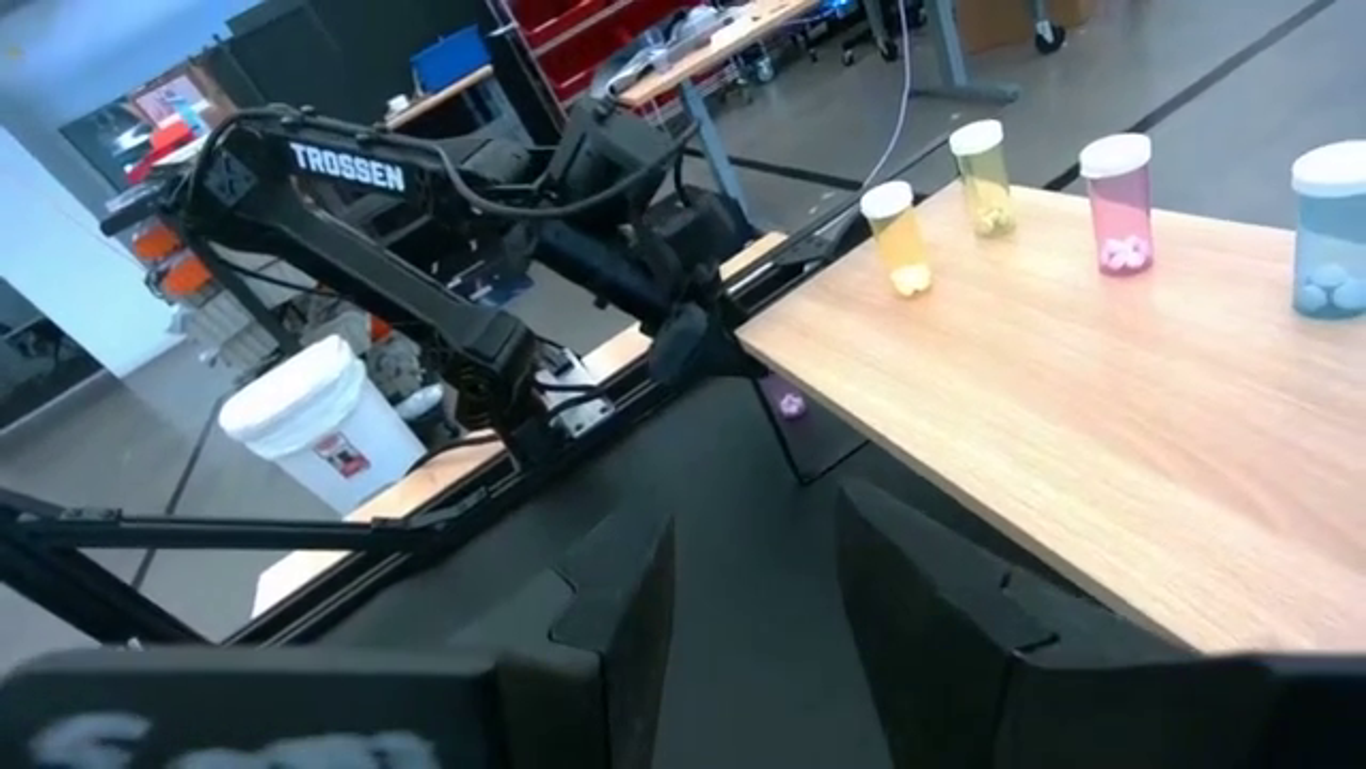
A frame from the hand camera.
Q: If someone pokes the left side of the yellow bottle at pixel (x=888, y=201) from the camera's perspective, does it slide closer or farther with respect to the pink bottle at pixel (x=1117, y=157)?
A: closer
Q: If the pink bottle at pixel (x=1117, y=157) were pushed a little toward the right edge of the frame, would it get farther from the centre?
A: yes
